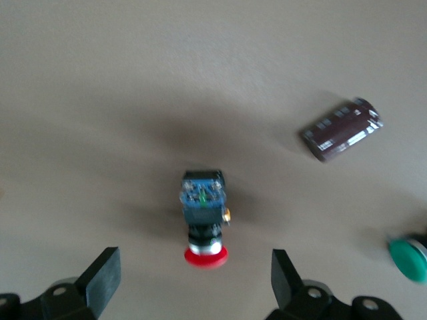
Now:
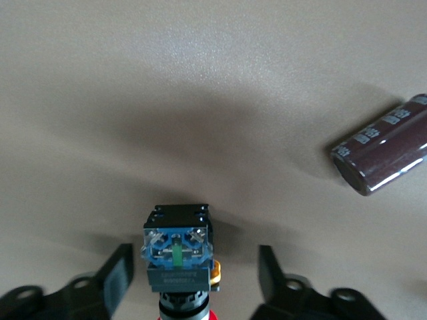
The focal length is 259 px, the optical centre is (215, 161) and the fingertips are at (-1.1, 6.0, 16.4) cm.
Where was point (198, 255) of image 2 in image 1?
[216, 198]
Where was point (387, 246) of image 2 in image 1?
[344, 201]
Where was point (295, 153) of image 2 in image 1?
[279, 135]
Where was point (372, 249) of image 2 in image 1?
[334, 204]
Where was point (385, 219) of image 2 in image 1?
[341, 181]
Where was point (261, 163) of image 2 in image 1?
[256, 143]
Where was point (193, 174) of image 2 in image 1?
[206, 152]
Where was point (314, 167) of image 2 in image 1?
[292, 144]
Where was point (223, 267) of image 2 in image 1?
[231, 218]
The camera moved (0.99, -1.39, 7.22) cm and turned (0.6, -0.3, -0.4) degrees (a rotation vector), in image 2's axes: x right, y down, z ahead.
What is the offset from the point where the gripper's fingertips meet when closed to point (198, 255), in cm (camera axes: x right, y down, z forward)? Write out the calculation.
In image 1: (216, 198)
Lens distortion: small
Corrected for the turn = (216, 198) rotated by (-0.6, 0.3, 0.4) degrees = (217, 201)
Shift in y = 201 - 255 = -54 px
Pixels from centre = 201 - 161 = 40 px
Depth = (focal length * move down - pixels from centre * move ahead) / shift = (259 * (-1.39) - 40 * 7.22) / (-54) = (-360.01 - 288.8) / (-54) = -648.81 / (-54) = 12.0 cm
Right of the camera = (x - centre x) * depth / focal length = (198 - 215) * 12.0 / 259 = -0.8 cm
Down from the camera = (y - centre y) * depth / focal length = (255 - 161) * 12.0 / 259 = 4.4 cm
Offset = (right, down, depth) - fingertips = (-0.8, 4.4, 12.0) - (-1.1, 6.0, 16.4) = (0.3, -1.6, -4.4) cm
Would closing now pinch that exact spot? no
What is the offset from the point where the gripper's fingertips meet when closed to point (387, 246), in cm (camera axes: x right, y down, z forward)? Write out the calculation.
In image 1: (344, 201)
Lens distortion: small
Corrected for the turn = (344, 201) rotated by (-0.6, 0.3, 0.4) degrees = (346, 205)
Shift in x = 346 - 387 = -41 px
Pixels from centre = 346 - 215 = 131 px
Depth = (focal length * move right - pixels from centre * move ahead) / shift = (259 * 0.99 - 131 * 7.22) / (-41) = (256.41 - 945.82) / (-41) = -689.41 / (-41) = 16.8 cm
Right of the camera ≈ 11.3 cm
Down from the camera ≈ 5.6 cm
Offset = (right, down, depth) - fingertips = (11.3, 5.6, 16.8) - (-1.1, 6.0, 16.4) = (12.4, -0.4, 0.4) cm
Would closing now pinch that exact spot? no
